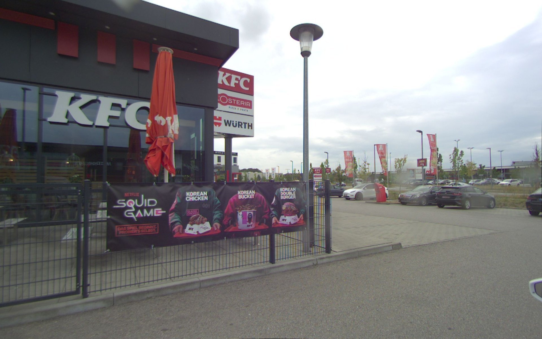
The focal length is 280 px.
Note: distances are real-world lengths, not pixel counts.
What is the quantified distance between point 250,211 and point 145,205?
1.48 metres

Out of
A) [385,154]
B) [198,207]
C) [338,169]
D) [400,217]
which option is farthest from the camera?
[338,169]

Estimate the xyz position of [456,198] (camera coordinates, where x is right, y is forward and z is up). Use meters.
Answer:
(11.00, 16.68, -1.56)

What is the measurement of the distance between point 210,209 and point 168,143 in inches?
118

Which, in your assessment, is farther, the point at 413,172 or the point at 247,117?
the point at 413,172

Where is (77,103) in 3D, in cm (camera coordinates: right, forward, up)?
(-605, 858, 202)

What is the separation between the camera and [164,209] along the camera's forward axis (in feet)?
11.6

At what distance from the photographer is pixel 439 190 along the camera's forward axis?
58.6 feet

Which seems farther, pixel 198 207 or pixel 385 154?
pixel 385 154

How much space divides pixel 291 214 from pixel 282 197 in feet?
1.00

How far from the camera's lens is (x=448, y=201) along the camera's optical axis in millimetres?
17290

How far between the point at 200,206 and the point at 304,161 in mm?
2261

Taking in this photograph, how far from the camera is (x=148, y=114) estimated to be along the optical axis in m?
6.13

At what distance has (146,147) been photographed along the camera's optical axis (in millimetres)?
6149

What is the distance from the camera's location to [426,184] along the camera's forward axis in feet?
189

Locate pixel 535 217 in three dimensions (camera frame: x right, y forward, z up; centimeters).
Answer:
(1078, 1140, -182)

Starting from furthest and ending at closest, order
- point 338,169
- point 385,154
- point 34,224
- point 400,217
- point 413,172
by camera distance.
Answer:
point 413,172, point 338,169, point 385,154, point 400,217, point 34,224

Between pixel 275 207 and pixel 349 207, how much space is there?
11.7 metres

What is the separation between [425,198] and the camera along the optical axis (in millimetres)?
20049

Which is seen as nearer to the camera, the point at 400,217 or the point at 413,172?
the point at 400,217

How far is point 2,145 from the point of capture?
10.6m

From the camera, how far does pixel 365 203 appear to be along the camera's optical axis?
19.0 m

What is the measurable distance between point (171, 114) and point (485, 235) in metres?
8.45
